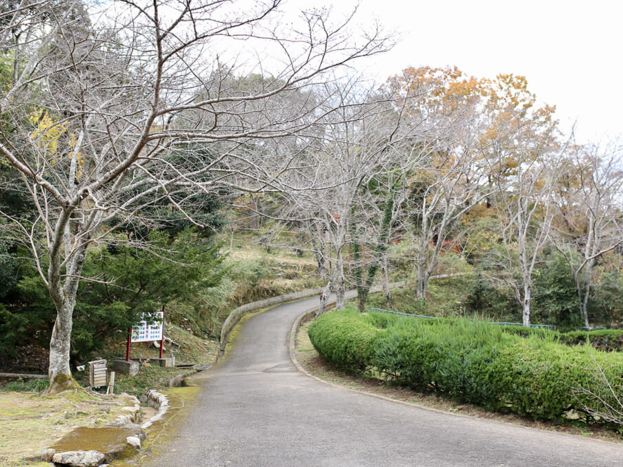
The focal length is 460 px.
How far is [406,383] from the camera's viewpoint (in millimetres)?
9302

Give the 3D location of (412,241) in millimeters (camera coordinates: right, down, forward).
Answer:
(5682, 459, 25734)

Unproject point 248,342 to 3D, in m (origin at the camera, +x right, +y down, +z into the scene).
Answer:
(-2.52, 4.34, 18.53)

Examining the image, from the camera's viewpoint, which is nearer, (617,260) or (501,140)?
(501,140)

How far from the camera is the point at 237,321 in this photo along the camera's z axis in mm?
21982

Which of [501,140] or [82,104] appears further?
[501,140]

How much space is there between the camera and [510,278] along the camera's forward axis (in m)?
21.5

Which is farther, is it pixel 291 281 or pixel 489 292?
pixel 291 281

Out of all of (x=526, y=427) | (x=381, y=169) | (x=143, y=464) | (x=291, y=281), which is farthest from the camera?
(x=291, y=281)

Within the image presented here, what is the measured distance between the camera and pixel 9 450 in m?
4.88

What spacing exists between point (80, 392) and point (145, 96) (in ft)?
16.6

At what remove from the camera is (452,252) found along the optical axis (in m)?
29.9

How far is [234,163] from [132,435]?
470cm

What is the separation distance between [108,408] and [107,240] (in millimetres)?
4060

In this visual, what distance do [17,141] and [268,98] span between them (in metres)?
5.66

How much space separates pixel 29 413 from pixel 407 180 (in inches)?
650

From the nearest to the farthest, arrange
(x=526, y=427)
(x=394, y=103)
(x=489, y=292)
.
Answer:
1. (x=526, y=427)
2. (x=394, y=103)
3. (x=489, y=292)

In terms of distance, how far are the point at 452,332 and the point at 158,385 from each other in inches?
290

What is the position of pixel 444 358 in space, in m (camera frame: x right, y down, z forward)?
(2.34, 2.19, 8.05)

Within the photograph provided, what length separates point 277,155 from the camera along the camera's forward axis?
8.52 meters

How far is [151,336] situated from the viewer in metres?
13.3

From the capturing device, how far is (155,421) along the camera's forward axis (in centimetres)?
725

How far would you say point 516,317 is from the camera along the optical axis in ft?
73.0
